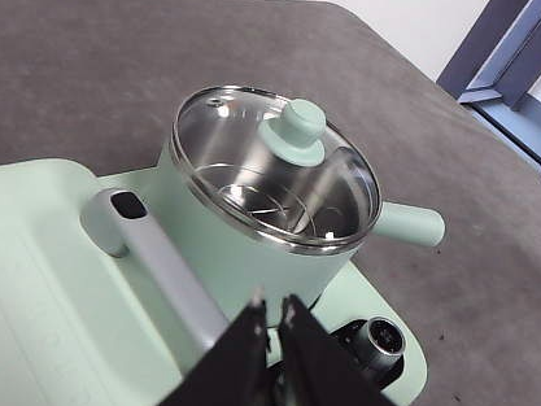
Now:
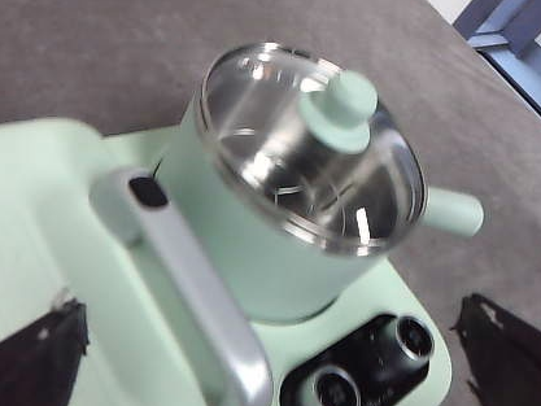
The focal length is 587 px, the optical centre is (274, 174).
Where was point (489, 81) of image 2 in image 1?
[468, 123]
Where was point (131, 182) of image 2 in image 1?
[113, 197]
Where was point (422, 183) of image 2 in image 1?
[377, 189]
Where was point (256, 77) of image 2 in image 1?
[223, 115]
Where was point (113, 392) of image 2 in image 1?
[102, 375]
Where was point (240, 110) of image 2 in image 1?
[213, 145]
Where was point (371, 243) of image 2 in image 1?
[334, 241]
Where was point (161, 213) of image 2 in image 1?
[140, 221]
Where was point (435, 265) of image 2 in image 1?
[417, 286]
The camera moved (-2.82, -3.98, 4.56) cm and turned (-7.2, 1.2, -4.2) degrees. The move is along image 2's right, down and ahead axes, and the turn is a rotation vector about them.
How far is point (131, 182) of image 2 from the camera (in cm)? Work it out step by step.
Same point in image 1: (113, 197)
Lens distortion: small
Without the rotation = (113, 197) rotated by (7.2, -1.2, 4.2) degrees = (100, 111)
Disparity in y = 111 - 182 = -71 px
Pixels from centre = 111 - 174 = -63 px
Depth = (focal length * move down - pixels from centre * move ahead) / disparity = (587 * (-3.98) - (-63) * 4.56) / (-71) = (-2336.26 - (-287.28)) / (-71) = -2048.98 / (-71) = 28.9 cm
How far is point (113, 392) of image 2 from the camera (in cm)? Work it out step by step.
Same point in image 1: (102, 375)
Lens distortion: small
Without the rotation = (102, 375) rotated by (7.2, -1.2, 4.2) degrees = (83, 284)
Disparity in y = 284 - 392 = -108 px
Pixels from centre = 284 - 174 = 110 px
Depth = (focal length * move down - pixels from centre * move ahead) / disparity = (587 * (-3.98) - 110 * 4.56) / (-108) = (-2336.26 - 501.6) / (-108) = -2837.86 / (-108) = 26.3 cm
